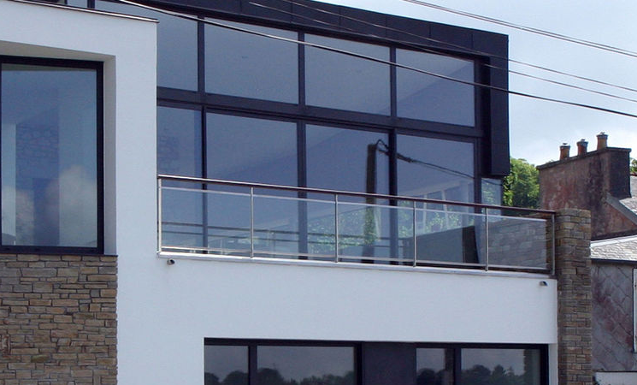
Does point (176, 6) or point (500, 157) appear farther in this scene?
point (500, 157)

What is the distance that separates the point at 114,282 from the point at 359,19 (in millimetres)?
6552

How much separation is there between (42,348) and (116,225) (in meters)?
1.62

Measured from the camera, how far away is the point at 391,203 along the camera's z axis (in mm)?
15951

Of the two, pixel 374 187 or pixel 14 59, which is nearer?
pixel 14 59

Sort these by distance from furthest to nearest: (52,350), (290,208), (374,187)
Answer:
(374,187), (290,208), (52,350)

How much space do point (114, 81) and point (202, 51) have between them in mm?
2943

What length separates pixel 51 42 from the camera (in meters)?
12.5

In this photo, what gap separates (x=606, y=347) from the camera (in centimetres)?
2576

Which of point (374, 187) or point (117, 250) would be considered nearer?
point (117, 250)

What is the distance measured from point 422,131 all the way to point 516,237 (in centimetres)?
244

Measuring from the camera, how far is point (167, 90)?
1529 centimetres

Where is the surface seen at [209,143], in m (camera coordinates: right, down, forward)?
(-1.51, -0.68, 15.61)

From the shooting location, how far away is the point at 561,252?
1670cm

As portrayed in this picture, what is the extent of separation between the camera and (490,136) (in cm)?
1869

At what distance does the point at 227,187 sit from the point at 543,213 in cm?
492

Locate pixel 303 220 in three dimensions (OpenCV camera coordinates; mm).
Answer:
(-212, 357, 14720)

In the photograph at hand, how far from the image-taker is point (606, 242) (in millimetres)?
27333

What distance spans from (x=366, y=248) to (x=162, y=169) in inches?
114

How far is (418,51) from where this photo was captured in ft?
59.6

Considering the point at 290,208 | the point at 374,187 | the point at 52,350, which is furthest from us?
the point at 374,187

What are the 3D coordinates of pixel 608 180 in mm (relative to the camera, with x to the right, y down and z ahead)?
(7250, -327, 29633)

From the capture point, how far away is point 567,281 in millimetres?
16651
